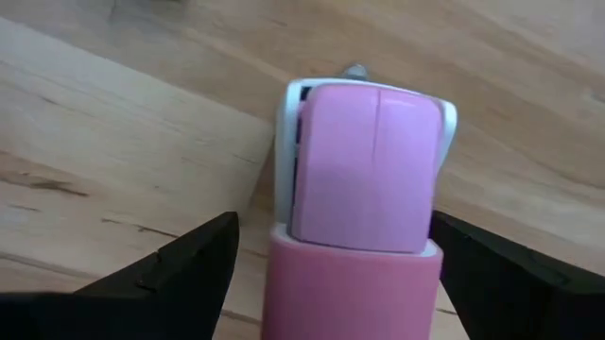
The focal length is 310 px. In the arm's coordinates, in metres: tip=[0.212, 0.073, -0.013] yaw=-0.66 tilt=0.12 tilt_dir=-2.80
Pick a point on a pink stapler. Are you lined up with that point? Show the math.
Pink stapler: pixel (364, 138)
Where the gripper would land: (337, 206)
Error right in the image ≈ 0.003 m
Error up in the image ≈ 0.043 m
Image right, in the arm's axes = (cos(yaw), sin(yaw)) = (cos(-0.66), sin(-0.66)) = (0.790, -0.613)
Image up, in the arm's axes = (-sin(yaw), cos(yaw)) = (0.613, 0.790)
Move = error right * image right + error up * image up = 0.003 * (0.790, -0.613) + 0.043 * (0.613, 0.790) = (0.029, 0.032) m
Target = tip + move = (0.212, 0.073) + (0.029, 0.032) = (0.241, 0.105) m
Distance to move = sqrt(0.029^2 + 0.032^2) = 0.043 m
Lined up (within 0.02 m)? 0.043 >= 0.02, so no
